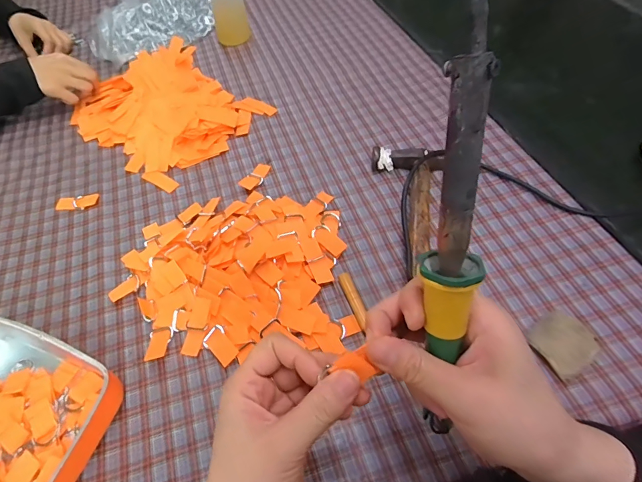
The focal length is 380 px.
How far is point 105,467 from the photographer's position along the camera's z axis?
319 millimetres

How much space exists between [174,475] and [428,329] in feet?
0.848

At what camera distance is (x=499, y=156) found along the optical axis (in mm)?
543

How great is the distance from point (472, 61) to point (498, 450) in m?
0.189

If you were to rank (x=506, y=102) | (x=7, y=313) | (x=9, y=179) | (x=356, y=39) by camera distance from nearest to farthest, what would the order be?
(x=7, y=313) < (x=9, y=179) < (x=506, y=102) < (x=356, y=39)

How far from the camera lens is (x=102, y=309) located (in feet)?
1.335

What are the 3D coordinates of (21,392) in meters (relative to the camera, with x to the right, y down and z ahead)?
(-0.290, 0.146, 0.341)

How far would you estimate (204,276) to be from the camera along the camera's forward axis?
0.404 metres

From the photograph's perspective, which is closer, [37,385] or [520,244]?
[37,385]

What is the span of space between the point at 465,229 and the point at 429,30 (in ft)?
2.447

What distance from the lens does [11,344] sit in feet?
1.228

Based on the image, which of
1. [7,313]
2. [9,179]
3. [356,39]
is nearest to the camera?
[7,313]

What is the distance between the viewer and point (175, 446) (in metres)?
0.331

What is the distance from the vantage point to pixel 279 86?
0.646 metres

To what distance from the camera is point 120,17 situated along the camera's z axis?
69.3 cm

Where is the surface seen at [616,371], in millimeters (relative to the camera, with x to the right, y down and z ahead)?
(266, 119, 377)

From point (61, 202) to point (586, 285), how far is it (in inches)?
25.48

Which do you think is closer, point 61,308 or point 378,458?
point 378,458

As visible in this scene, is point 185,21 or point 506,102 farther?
point 185,21

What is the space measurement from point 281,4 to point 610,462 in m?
0.899

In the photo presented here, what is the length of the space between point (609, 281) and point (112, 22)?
2.856 feet

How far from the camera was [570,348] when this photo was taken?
381mm

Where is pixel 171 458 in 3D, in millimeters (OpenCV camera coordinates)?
(-133, 192, 325)
